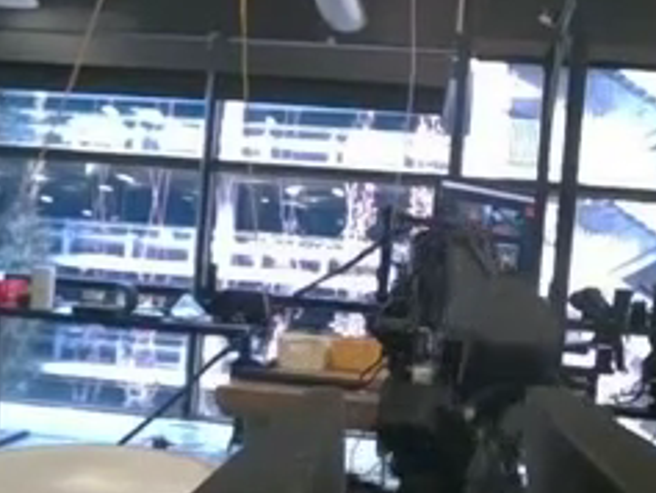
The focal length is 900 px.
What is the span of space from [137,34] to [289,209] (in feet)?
4.279

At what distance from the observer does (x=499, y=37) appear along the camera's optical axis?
468.0cm

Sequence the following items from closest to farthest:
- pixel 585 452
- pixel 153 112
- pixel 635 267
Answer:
pixel 585 452
pixel 635 267
pixel 153 112

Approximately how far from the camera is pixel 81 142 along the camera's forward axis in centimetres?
500.0

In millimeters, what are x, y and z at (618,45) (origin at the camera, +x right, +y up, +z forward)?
(1497, 1030, 4577)

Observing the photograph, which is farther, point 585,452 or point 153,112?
point 153,112

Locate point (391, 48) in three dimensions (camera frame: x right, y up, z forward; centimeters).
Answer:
(34.1, 104.3, 476.9)

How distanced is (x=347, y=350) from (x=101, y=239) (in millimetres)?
2845

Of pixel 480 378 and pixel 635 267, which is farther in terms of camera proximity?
pixel 635 267

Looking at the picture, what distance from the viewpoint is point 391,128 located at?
4734 millimetres

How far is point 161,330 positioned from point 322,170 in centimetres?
117.8

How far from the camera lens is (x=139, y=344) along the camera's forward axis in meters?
4.738

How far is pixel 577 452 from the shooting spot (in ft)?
0.277

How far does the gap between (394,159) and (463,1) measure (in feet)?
2.977

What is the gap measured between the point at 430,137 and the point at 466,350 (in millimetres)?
4175

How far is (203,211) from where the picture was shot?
4846 mm

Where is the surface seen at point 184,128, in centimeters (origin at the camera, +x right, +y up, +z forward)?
(-77.2, 63.2, 491.2)

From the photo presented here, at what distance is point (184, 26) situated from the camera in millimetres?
4965

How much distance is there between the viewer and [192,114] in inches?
193.39

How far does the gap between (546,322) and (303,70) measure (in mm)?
4371

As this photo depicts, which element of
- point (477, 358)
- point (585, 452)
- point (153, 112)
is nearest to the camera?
point (585, 452)

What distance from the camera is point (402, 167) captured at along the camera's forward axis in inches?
185.14
